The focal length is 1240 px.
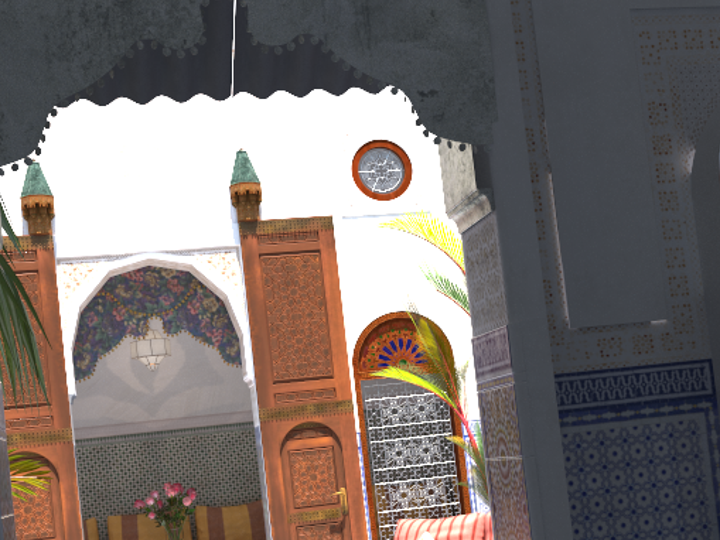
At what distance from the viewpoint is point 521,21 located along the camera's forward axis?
10.1 ft

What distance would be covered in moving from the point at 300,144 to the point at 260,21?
16.7 feet

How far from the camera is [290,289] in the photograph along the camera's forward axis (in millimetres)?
7519

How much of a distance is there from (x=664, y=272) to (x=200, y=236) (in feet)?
15.7

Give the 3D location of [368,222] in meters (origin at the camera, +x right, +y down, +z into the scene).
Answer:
(0.06, -0.29, 7.75)

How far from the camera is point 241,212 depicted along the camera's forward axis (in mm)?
7529

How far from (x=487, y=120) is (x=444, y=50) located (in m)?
0.18

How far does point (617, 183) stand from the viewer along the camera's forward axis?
3.06 metres

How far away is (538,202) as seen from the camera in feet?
9.91

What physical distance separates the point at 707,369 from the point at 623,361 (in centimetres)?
22

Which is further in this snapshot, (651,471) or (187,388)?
(187,388)

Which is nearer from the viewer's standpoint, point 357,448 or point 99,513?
point 357,448

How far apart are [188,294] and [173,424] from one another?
2164 mm

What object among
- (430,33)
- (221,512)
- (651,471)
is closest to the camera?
(430,33)

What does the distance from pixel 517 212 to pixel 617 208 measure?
1.49 ft

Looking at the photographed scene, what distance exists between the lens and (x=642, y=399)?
2989mm

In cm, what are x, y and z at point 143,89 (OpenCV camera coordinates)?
(-61, -50, 357)

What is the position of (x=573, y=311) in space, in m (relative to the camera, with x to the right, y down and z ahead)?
(0.52, 0.10, 2.98)

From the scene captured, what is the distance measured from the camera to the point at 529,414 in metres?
2.63

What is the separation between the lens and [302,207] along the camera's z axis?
7686 mm

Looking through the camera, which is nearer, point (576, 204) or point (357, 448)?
point (576, 204)

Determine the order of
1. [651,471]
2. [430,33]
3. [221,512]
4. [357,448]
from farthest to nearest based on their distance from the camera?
[221,512] → [357,448] → [651,471] → [430,33]

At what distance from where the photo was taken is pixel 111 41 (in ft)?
8.52
